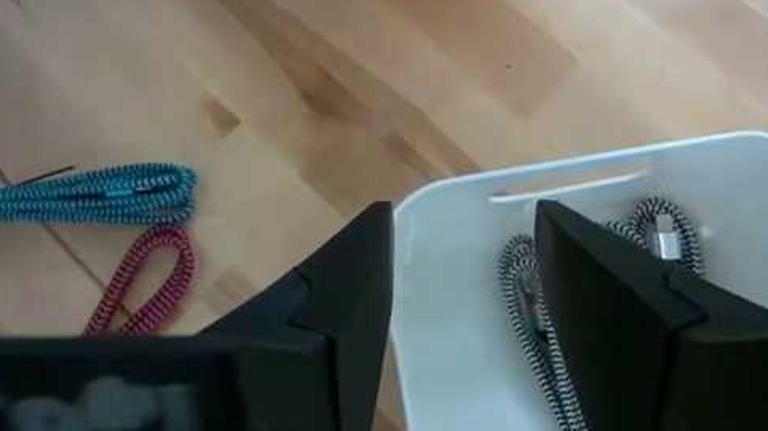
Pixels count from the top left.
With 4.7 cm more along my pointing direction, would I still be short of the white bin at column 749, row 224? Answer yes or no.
yes
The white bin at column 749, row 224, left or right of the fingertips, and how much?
10.3 cm to the right
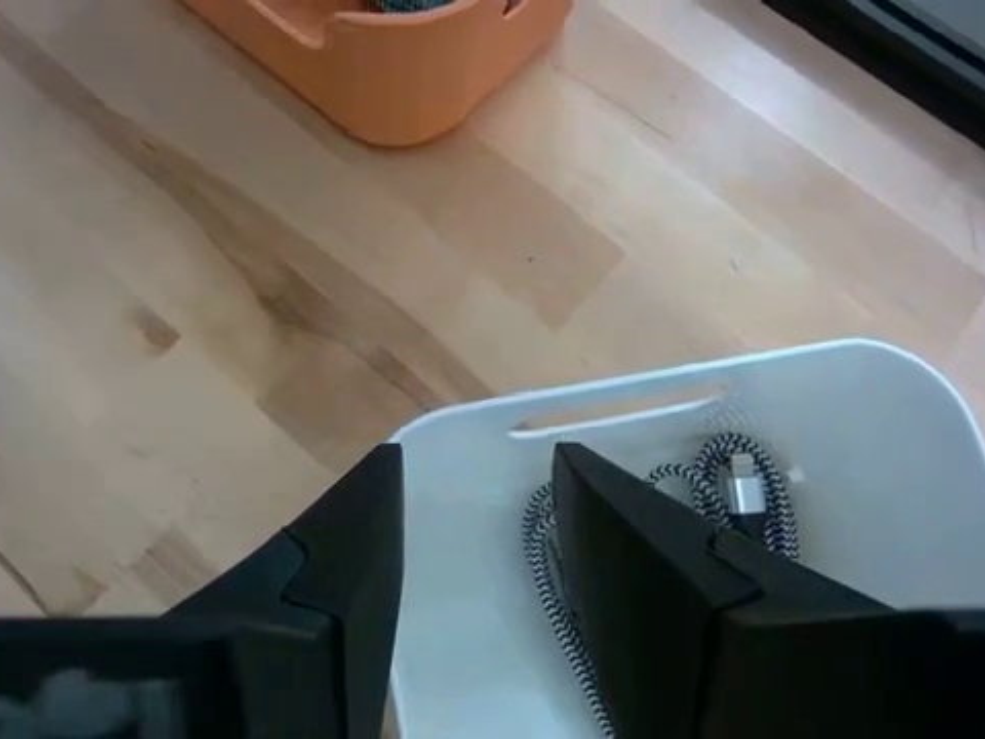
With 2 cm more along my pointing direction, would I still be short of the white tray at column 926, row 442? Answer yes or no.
yes
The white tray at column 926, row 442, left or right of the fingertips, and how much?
10.4 cm to the right
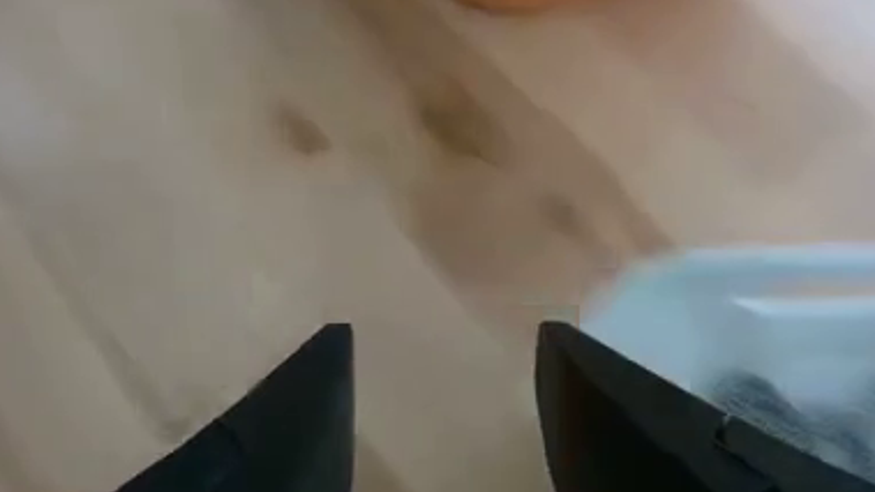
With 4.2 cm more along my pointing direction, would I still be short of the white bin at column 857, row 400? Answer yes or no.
yes
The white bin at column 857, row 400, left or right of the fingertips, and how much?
10.5 cm to the right
